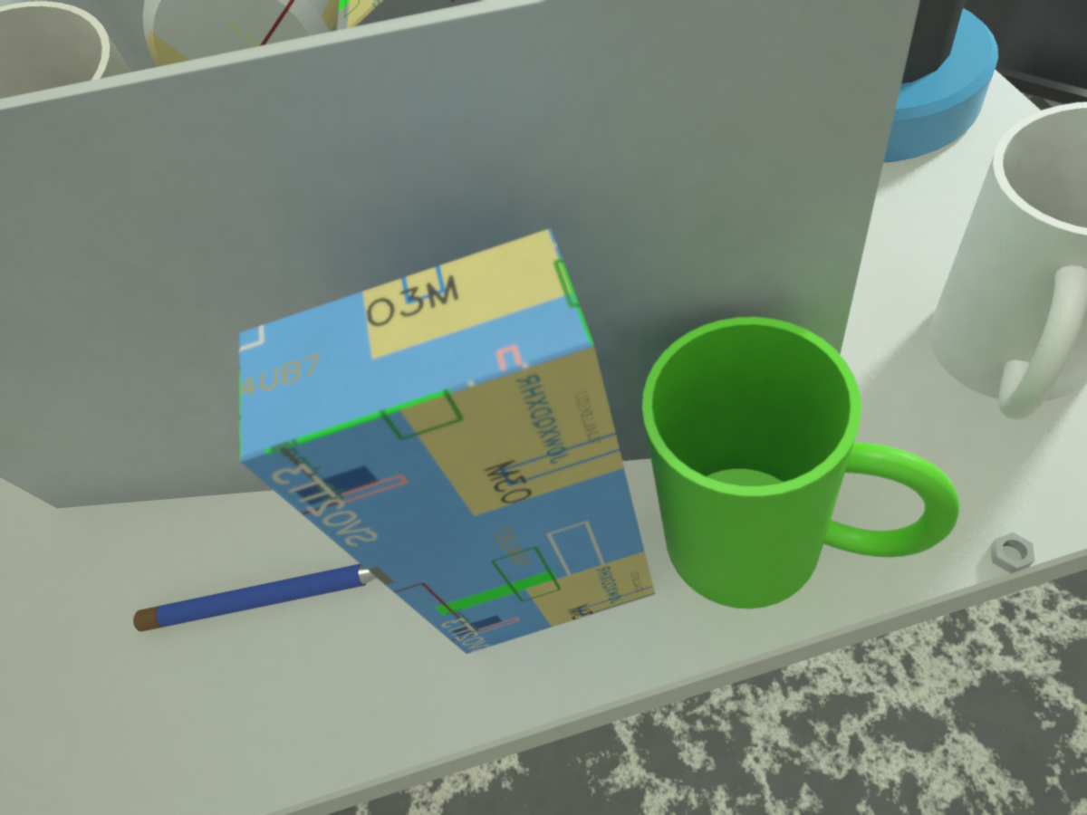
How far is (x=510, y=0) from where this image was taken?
6.56 inches

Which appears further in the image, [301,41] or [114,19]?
[114,19]

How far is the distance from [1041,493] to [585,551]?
195mm

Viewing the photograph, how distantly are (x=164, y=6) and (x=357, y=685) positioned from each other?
29.2 cm

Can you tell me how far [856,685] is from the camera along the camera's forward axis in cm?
109.5

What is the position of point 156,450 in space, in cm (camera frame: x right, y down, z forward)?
(-18.2, 2.0, 34.5)

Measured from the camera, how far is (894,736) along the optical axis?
105.1 cm

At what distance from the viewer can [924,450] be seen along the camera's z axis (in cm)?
32.0

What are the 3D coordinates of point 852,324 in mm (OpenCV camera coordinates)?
(152, -41, 361)

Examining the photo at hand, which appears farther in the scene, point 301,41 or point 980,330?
point 980,330

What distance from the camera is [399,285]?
0.606 ft

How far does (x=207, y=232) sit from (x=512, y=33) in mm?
115

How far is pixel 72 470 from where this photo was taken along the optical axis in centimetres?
36.3

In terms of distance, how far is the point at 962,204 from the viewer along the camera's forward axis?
38.6 centimetres

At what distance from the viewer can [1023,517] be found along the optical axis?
0.973 feet

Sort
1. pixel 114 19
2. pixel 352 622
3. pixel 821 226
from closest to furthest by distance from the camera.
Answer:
1. pixel 821 226
2. pixel 352 622
3. pixel 114 19

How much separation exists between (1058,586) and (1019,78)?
2.466 ft
